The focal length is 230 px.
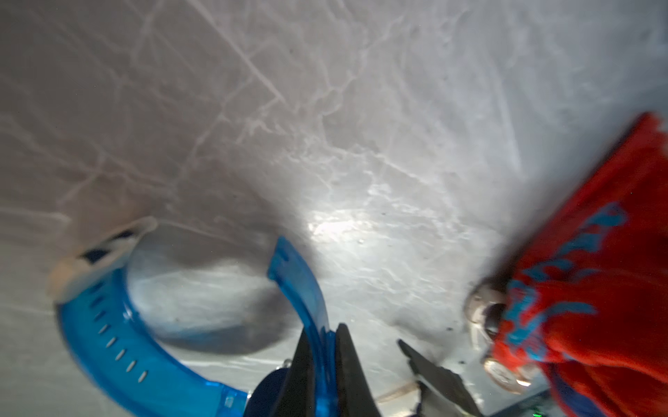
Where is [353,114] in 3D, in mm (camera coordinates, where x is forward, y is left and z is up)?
(80, -9, 29)

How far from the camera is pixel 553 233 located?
14.7cm

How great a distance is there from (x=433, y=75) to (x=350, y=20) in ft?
0.114

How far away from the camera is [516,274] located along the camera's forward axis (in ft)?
0.500

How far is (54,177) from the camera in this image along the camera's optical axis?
2.46 inches

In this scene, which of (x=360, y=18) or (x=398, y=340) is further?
(x=398, y=340)

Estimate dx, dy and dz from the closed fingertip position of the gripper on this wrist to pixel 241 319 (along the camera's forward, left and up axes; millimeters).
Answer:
(11, 39, 1)

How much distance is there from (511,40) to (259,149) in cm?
9.9

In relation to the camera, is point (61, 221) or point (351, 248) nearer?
point (61, 221)

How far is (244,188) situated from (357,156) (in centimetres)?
4.2

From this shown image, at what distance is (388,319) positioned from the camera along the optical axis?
0.143 meters

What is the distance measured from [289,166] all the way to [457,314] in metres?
0.162

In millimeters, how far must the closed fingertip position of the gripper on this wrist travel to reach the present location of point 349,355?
22

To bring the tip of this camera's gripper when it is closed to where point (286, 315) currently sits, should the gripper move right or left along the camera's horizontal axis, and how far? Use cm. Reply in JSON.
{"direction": "left", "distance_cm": 2.0}

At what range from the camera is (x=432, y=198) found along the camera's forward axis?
109 millimetres

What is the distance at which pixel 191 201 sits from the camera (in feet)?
0.250

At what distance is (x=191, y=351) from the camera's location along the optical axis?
0.105 m

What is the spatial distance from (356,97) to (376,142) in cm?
1.8

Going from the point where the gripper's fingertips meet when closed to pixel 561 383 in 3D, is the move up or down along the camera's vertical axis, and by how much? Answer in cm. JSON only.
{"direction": "down", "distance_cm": 6.4}

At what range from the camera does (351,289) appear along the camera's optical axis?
0.393 feet

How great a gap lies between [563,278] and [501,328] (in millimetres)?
45

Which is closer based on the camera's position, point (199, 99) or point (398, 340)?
point (199, 99)

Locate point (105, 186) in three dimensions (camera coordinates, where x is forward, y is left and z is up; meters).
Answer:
(0.067, 0.063, 0.005)

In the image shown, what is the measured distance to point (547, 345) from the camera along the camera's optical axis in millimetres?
127

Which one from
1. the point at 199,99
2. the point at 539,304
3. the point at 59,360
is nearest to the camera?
the point at 199,99

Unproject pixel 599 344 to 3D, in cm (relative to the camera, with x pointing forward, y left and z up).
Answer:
(10.9, -12.8, -6.1)

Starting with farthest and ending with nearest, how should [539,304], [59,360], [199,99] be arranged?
[539,304]
[59,360]
[199,99]
